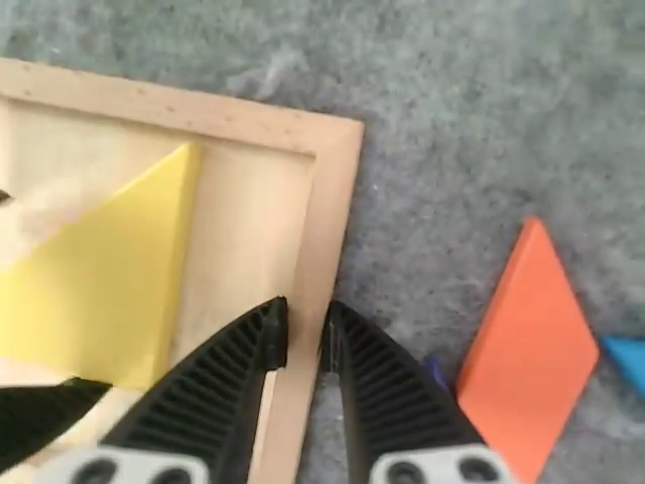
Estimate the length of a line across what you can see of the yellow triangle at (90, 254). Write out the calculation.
True size ≈ 3.9 cm
Edges: (39, 246), (181, 269)
Size in the image = sqrt((181 - 39)^2 + (269 - 246)^2) = 144 px
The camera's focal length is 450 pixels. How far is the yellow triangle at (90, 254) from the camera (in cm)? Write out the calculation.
Depth = focal length * true size / size in the image = 450 * 3.9 / 144 = 12.2 cm
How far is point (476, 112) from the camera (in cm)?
11.0
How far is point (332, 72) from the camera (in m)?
0.11
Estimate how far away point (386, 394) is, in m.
0.09
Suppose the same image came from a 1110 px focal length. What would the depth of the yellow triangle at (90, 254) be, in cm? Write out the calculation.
Depth = focal length * true size / size in the image = 1110 * 3.9 / 144 = 30.1 cm
